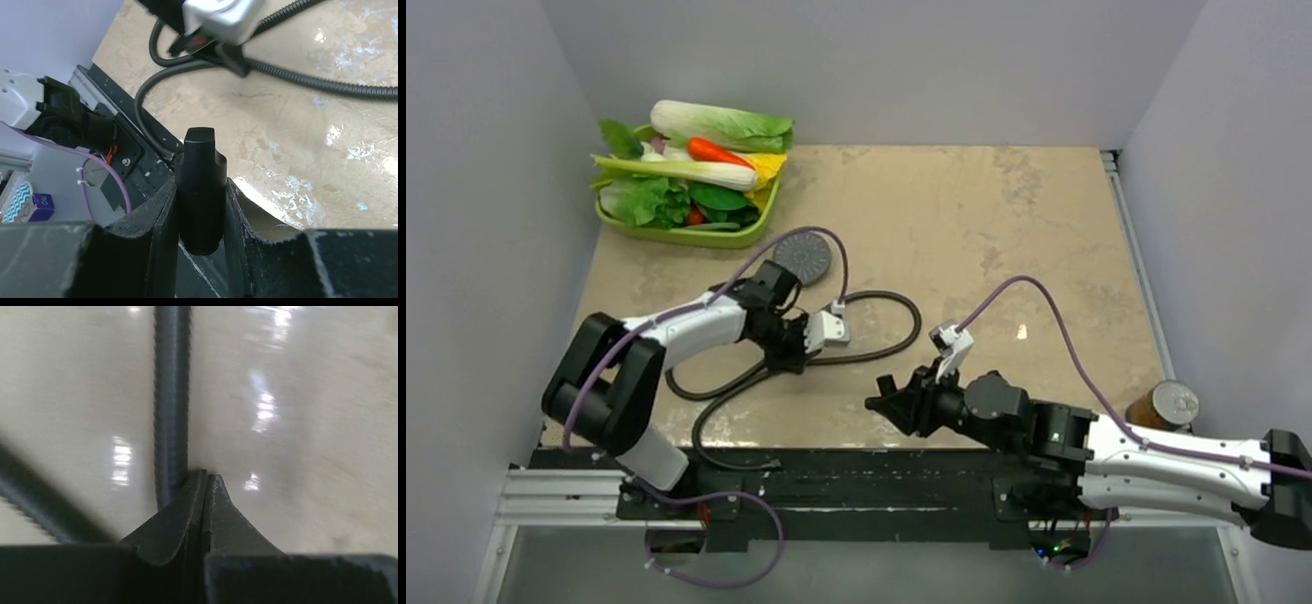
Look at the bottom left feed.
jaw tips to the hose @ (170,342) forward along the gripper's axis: 2.6 cm
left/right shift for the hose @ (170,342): Left 1.2 cm
